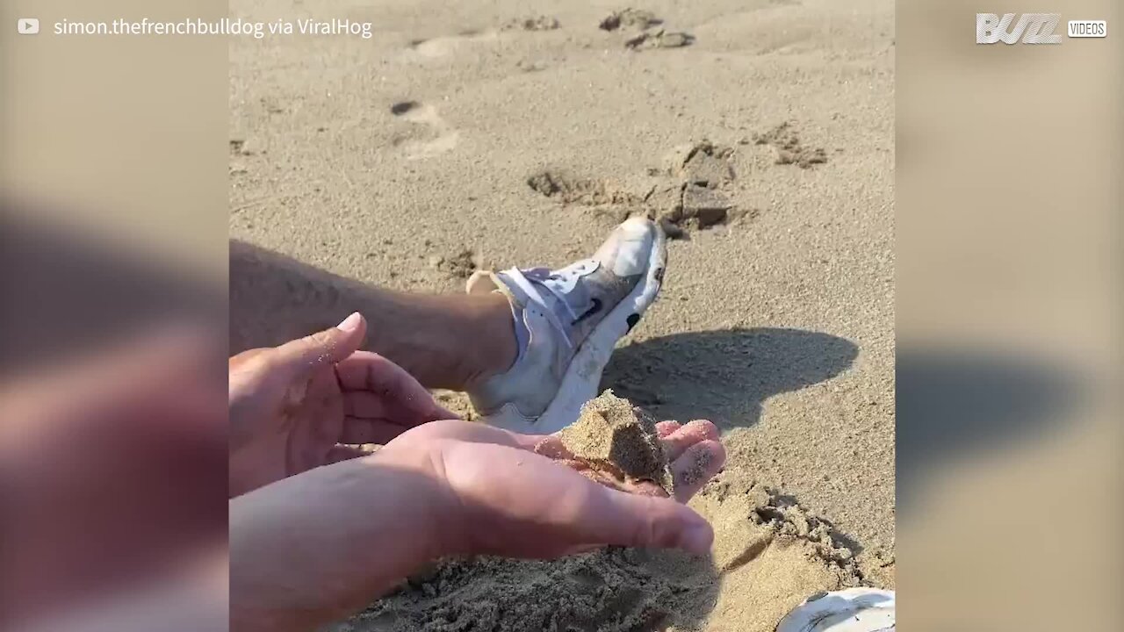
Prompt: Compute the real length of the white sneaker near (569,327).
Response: 0.27 m end to end.

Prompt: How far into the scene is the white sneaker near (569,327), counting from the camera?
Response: 1.59 m, roughly.

